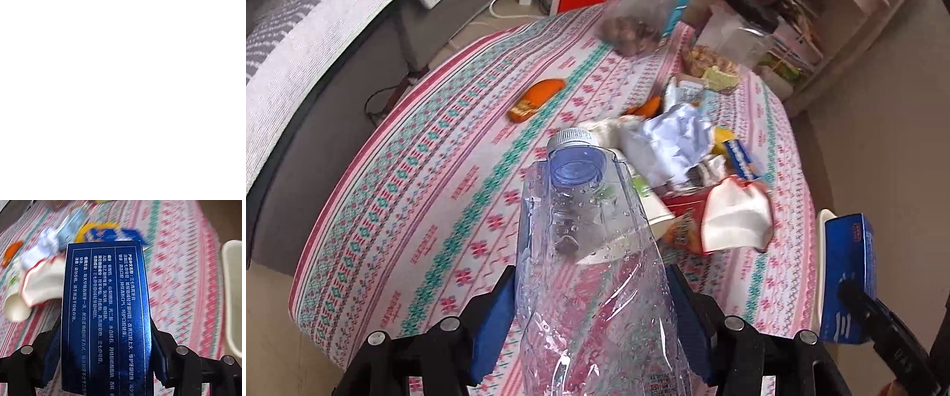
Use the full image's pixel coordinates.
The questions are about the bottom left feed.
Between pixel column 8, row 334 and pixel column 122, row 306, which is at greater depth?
pixel column 8, row 334
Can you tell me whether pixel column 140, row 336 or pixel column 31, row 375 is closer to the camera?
pixel column 31, row 375
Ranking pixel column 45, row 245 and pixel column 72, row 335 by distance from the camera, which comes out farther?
pixel column 45, row 245
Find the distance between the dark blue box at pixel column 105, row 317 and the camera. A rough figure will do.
around 98 millimeters
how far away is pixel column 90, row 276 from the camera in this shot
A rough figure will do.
around 105 millimeters
